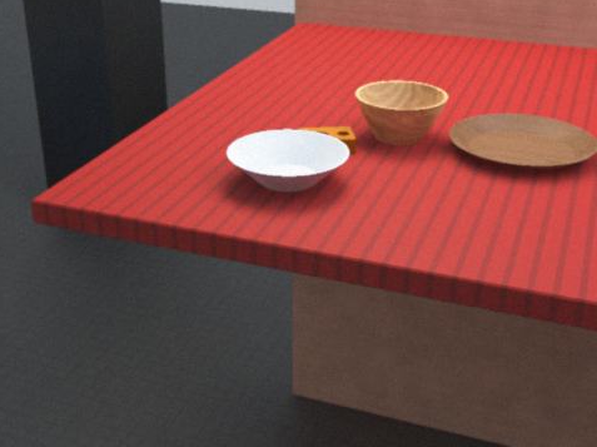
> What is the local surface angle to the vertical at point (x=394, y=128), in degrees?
Approximately 27 deg
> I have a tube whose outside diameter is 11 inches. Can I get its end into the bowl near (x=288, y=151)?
No
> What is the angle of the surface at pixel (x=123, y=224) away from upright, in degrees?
Approximately 2 deg
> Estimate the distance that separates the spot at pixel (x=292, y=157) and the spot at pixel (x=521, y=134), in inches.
Approximately 13 inches
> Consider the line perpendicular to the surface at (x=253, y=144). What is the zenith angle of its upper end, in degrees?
Approximately 44 deg
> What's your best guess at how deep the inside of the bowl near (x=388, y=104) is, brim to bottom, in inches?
Approximately 2 inches
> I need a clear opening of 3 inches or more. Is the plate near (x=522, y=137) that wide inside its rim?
Yes
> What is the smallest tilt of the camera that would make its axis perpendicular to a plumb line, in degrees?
Approximately 27 deg
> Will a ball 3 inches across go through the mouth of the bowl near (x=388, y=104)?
Yes
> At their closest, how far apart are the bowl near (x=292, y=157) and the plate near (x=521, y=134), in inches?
Approximately 6 inches
